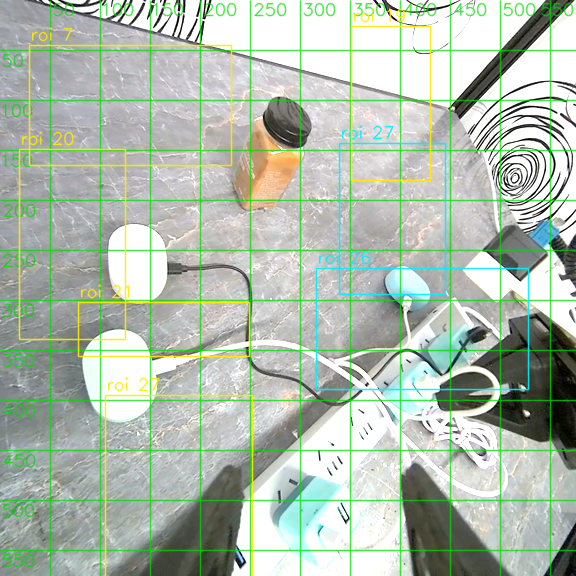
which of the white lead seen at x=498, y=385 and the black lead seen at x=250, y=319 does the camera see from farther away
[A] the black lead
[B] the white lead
A
